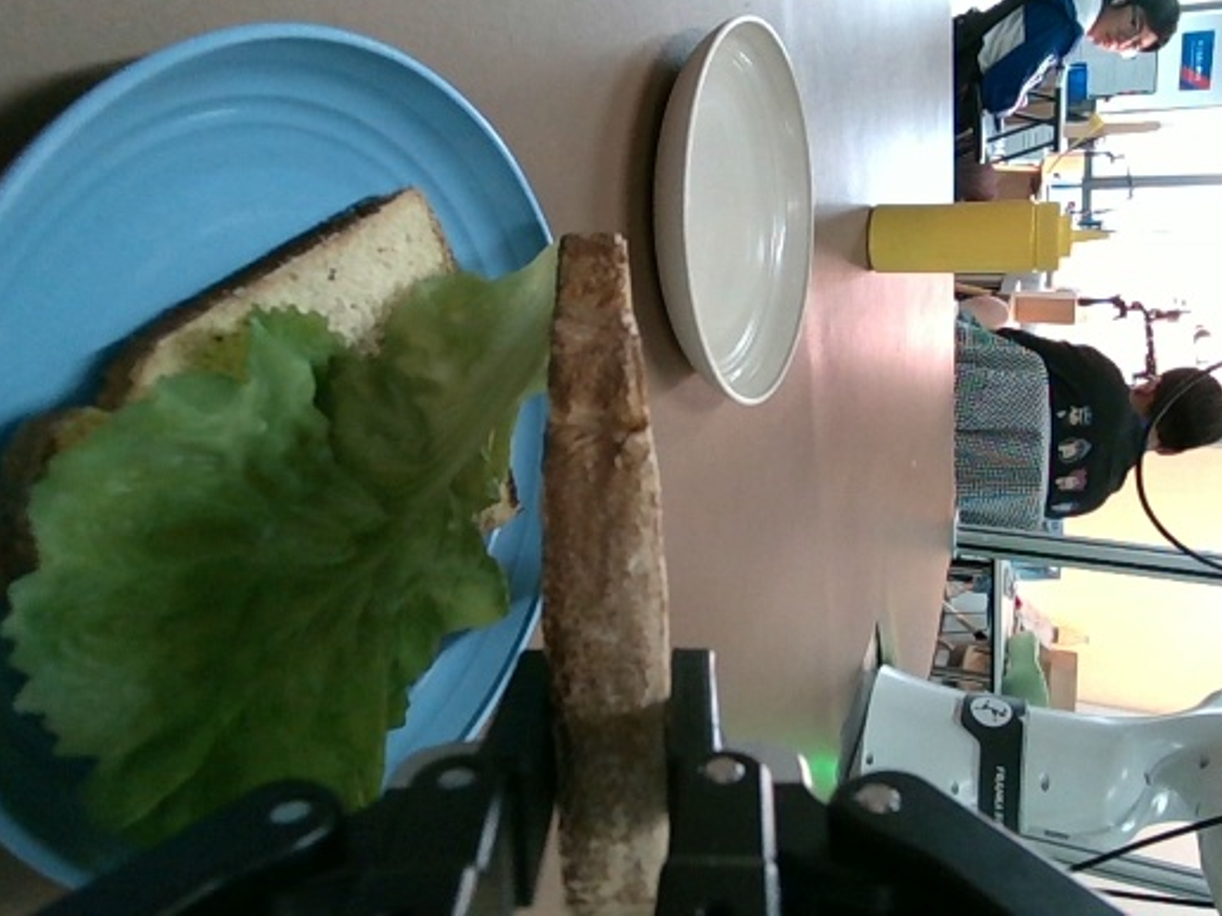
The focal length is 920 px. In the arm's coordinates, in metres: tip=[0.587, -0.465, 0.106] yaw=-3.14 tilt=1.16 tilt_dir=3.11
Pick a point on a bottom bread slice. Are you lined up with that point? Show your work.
Bottom bread slice: pixel (290, 288)
Going straight down, the gripper lands at: (292, 635)
Error right in the image ~ 0.026 m
Error up in the image ~ 0.073 m
Image right, in the arm's axes = (cos(yaw), sin(yaw)) = (cos(-3.14), sin(-3.14)) = (-1.000, -0.002)
Image up, in the arm's axes = (-sin(yaw), cos(yaw)) = (0.002, -1.000)
Move = error right * image right + error up * image up = 0.026 * (-1.000, -0.002) + 0.073 * (0.002, -1.000) = (-0.026, -0.073) m
Goal = tip + move = (0.587, -0.465) + (-0.026, -0.073) = (0.561, -0.538) m
Distance to move = sqrt((-0.026)**2 + (-0.073)**2) = 0.077 m
Lined up (within 0.02 m)? 0.077 >= 0.02, so no
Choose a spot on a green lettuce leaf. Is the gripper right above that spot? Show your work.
Green lettuce leaf: pixel (245, 561)
Going straight down, the gripper lands at: (292, 635)
Error right in the image ~ -0.006 m
Error up in the image ~ 0.018 m
Image right, in the arm's axes = (cos(yaw), sin(yaw)) = (cos(-3.14), sin(-3.14)) = (-1.000, -0.002)
Image up, in the arm's axes = (-sin(yaw), cos(yaw)) = (0.002, -1.000)
Move = error right * image right + error up * image up = -0.006 * (-1.000, -0.002) + 0.018 * (0.002, -1.000) = (0.006, -0.018) m
Goal = tip + move = (0.587, -0.465) + (0.006, -0.018) = (0.593, -0.483) m
Distance to move = sqrt(0.006**2 + (-0.018)**2) = 0.019 m
Lined up (within 0.02 m)? 0.019 < 0.02, so yes
